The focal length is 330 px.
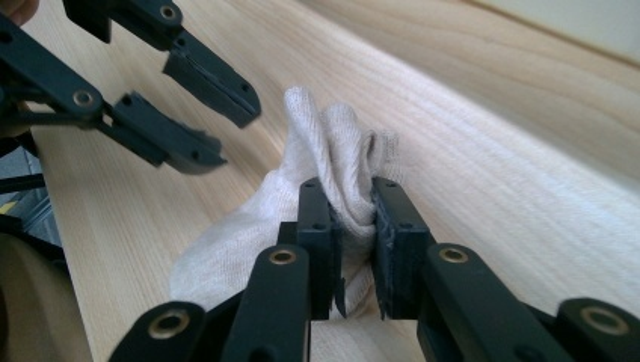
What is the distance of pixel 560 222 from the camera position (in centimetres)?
11.1

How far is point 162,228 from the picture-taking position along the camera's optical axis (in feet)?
0.555

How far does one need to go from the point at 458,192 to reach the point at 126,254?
0.165m

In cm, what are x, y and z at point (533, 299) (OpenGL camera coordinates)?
(6.9, -3.8, -10.5)

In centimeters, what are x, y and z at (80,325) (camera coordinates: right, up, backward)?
(-13.6, -8.3, -18.6)

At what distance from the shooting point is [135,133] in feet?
0.359

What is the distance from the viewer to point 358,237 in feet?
0.294

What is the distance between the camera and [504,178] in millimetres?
122

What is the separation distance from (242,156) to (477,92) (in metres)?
0.114

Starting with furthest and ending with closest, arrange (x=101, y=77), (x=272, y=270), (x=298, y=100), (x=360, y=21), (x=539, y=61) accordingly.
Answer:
1. (x=101, y=77)
2. (x=360, y=21)
3. (x=539, y=61)
4. (x=298, y=100)
5. (x=272, y=270)

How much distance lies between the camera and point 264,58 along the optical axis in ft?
0.631

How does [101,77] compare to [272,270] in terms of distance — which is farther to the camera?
[101,77]

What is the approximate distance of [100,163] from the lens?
0.681ft

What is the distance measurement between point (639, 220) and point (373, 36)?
13.2 cm

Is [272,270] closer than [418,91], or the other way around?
[272,270]

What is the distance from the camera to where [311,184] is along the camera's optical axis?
9.4cm

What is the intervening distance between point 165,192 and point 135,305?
58 mm

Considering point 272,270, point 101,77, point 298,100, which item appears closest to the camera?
point 272,270

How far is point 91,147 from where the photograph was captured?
21.7cm

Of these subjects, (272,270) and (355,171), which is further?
(355,171)

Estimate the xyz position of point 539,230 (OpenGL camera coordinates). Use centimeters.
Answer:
(7.5, -1.7, -11.2)

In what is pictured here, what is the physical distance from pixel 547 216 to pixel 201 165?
12.1 cm

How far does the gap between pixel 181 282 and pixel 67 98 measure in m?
0.065
